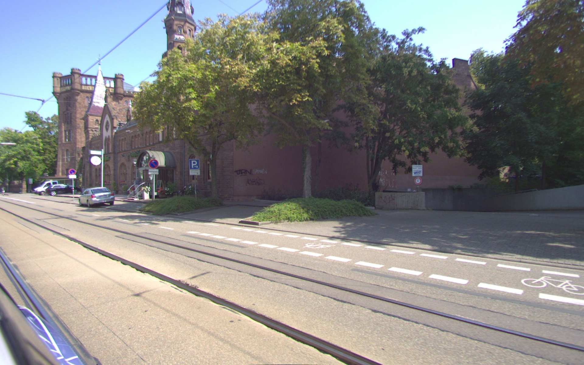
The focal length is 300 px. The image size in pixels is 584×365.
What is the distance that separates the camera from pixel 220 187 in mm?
23983

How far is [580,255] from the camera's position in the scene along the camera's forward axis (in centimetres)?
620

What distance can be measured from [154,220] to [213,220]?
10.3 feet

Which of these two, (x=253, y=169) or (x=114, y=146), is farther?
(x=114, y=146)

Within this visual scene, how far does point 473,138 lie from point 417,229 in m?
13.8

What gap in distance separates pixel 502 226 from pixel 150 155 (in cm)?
2587

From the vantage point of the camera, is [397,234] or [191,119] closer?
[397,234]

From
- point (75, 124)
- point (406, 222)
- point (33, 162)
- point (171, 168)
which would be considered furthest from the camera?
point (33, 162)

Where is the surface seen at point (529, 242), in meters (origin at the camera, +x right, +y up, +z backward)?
(5.92, -1.46, -7.43)

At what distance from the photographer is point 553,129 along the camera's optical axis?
19.9 meters

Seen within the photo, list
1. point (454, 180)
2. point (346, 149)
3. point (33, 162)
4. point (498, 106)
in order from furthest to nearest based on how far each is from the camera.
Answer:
point (33, 162) → point (454, 180) → point (346, 149) → point (498, 106)

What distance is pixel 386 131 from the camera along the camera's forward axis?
69.2ft

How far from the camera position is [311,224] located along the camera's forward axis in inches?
466

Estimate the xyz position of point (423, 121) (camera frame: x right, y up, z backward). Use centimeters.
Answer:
(836, 354, -1859)

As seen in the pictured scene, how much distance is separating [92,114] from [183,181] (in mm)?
29446

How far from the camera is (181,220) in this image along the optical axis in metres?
14.5

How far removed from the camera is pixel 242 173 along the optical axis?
24.5 m

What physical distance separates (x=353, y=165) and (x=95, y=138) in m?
39.2

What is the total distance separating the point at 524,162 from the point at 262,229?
1731 cm

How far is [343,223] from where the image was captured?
11620 mm

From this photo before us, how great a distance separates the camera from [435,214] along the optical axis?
1407cm

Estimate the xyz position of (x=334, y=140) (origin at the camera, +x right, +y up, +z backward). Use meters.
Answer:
(3.46, 2.97, -22.55)

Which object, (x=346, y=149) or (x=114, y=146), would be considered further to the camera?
(x=114, y=146)
